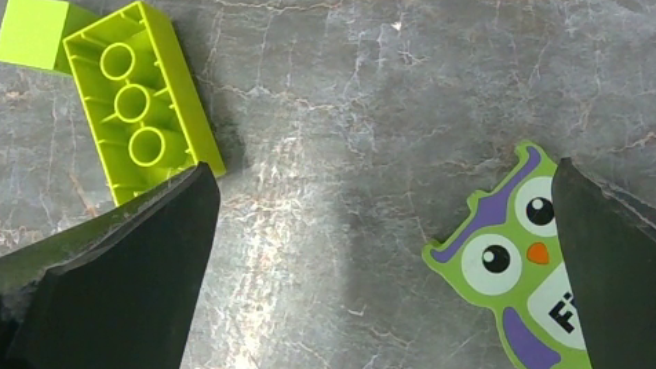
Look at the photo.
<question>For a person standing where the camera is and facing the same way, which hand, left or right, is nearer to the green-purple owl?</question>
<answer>right</answer>
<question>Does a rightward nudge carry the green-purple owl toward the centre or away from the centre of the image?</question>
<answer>away from the centre</answer>
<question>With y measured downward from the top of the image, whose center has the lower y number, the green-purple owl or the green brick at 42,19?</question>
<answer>the green brick</answer>
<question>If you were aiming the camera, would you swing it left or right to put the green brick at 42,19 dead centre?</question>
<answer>left</answer>
